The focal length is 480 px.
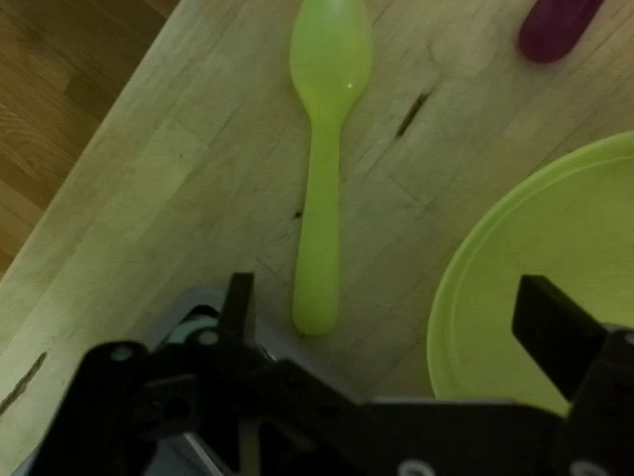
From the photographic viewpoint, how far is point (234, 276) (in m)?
0.15

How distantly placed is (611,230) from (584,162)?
0.04 m

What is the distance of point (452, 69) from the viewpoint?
0.20m

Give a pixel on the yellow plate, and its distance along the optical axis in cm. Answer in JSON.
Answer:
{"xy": [611, 225], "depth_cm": 22.3}

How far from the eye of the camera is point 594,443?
0.253ft

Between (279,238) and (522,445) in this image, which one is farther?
(279,238)

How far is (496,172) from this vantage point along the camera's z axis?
217 millimetres

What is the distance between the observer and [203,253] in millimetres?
235

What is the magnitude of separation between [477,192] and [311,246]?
79mm

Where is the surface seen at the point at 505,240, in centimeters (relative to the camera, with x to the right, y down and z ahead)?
(8.6, 0.1, 22.7)

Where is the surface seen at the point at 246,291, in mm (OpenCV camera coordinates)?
(-21, 16, 139)

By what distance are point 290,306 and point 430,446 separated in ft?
0.56

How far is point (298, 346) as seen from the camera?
0.23m

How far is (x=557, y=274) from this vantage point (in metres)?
0.23

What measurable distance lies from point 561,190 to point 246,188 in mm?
140

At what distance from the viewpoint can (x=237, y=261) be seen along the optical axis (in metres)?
0.24

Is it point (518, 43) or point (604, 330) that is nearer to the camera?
point (604, 330)

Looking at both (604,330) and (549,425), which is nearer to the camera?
(549,425)

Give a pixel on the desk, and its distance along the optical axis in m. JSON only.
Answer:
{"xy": [162, 219], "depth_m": 0.230}
